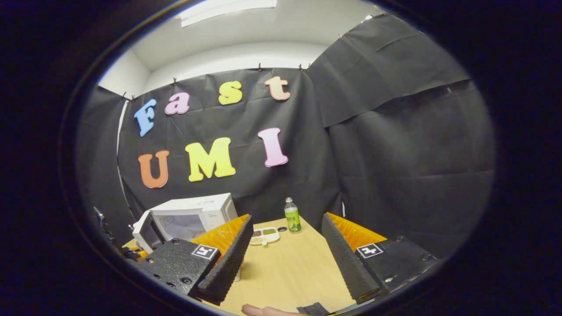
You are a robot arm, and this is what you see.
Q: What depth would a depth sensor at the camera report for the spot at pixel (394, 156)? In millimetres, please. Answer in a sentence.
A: The range from the camera to the spot at pixel (394, 156) is 515mm.
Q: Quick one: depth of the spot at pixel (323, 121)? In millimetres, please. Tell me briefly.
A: The depth of the spot at pixel (323, 121) is 1012mm.
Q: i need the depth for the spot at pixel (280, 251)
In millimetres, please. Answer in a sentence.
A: Along the camera's viewing axis, the spot at pixel (280, 251) is 450mm out.
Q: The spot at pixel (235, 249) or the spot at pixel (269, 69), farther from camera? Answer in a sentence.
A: Depth comparison of the spot at pixel (235, 249) and the spot at pixel (269, 69): the farther is the spot at pixel (269, 69).
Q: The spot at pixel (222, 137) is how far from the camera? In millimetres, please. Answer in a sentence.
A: As far as I can tell, the spot at pixel (222, 137) is 897mm from the camera.
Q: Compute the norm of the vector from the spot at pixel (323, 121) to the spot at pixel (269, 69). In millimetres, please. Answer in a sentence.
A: The distance from the spot at pixel (323, 121) to the spot at pixel (269, 69) is 735mm.
